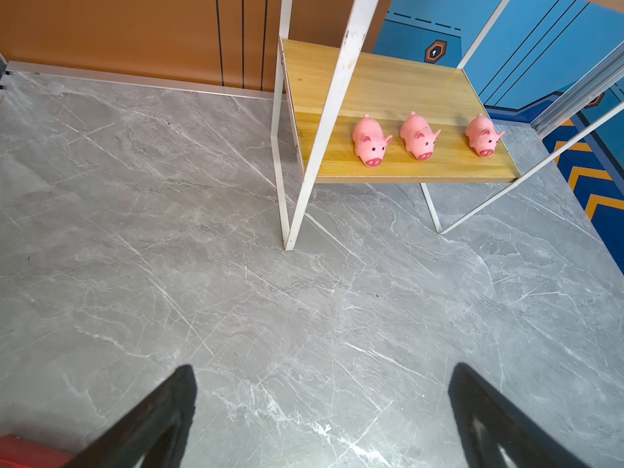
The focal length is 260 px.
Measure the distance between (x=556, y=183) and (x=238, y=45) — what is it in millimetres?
774

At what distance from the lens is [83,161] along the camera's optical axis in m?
0.38

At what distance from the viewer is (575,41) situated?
0.53 metres

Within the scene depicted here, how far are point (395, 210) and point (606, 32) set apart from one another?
1.991ft

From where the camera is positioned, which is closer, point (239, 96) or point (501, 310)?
point (501, 310)

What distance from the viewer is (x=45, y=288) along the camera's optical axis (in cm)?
30.9

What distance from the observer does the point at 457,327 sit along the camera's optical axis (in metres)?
0.40

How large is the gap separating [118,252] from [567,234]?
83.0 cm

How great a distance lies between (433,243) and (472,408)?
413 millimetres

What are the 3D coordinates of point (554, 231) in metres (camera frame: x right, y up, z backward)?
(0.529, 0.005, -0.542)

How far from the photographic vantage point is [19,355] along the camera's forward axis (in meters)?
0.28

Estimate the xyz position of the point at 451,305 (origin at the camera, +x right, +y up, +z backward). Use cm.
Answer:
(22.5, -10.8, -41.3)

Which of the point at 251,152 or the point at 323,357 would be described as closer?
the point at 323,357

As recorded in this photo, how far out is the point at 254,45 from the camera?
1.515 ft

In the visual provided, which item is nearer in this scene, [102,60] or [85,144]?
[85,144]

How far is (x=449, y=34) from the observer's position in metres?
0.49

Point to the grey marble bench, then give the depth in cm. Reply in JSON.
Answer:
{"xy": [142, 243], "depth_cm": 35.1}

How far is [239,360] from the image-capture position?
1.053ft
